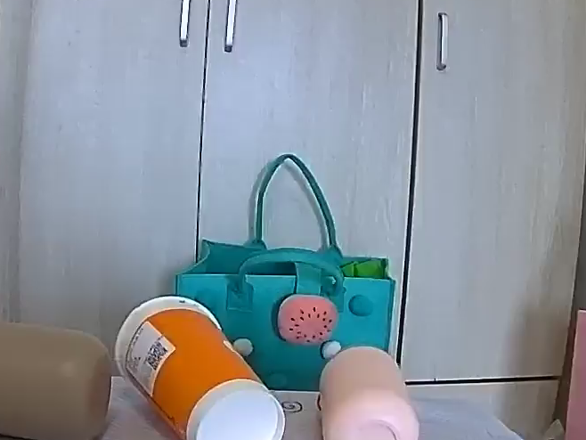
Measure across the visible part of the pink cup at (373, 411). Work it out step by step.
Actual span ≈ 5.6 cm
Edges: (321, 416), (413, 408)
Span in pixels = sqrt((413 - 321)^2 + (416 - 408)^2) = 92 px
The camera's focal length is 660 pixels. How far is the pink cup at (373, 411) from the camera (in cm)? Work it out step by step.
Distance from the camera = focal length * actual span / span in pixels = 660 * 5.6 / 92 = 40.2 cm
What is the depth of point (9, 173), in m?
0.978
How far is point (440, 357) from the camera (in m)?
1.157
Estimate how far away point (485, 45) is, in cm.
105.6
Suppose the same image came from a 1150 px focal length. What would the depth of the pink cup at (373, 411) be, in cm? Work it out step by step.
Distance from the camera = focal length * actual span / span in pixels = 1150 * 5.6 / 92 = 70.0 cm
